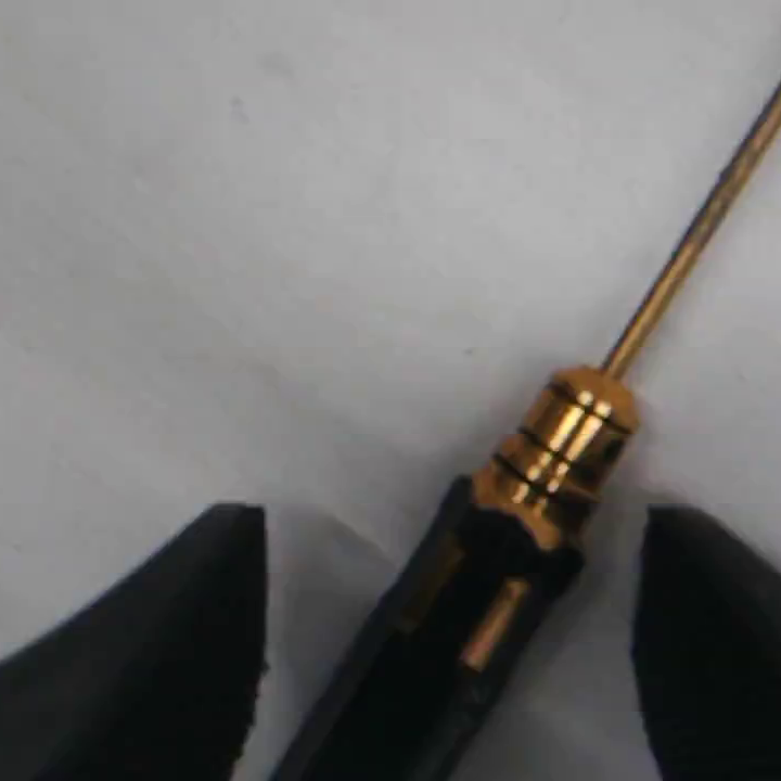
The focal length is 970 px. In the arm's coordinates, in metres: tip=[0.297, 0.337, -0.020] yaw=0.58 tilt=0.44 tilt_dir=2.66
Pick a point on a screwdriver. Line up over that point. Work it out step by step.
Screwdriver: at (550, 457)
Where the gripper would land: (455, 579)
Offset right in the image ≈ 0.012 m
Offset up in the image ≈ 0.017 m
Image right, in the arm's axes = (cos(yaw), sin(yaw)) = (cos(0.58), sin(0.58)) = (0.836, 0.548)
Image up, in the arm's axes = (-sin(yaw), cos(yaw)) = (-0.548, 0.836)
Move = offset right × image right + offset up × image up = 0.012 × (0.836, 0.548) + 0.017 × (-0.548, 0.836) = (0.001, 0.021) m
Goal = tip + move = (0.297, 0.337) + (0.001, 0.021) = (0.298, 0.358) m
Length of the move = √(0.001² + 0.021²) = 0.021 m
Lined up before the move (within 0.02 m)? 0.021 ≥ 0.02, so no
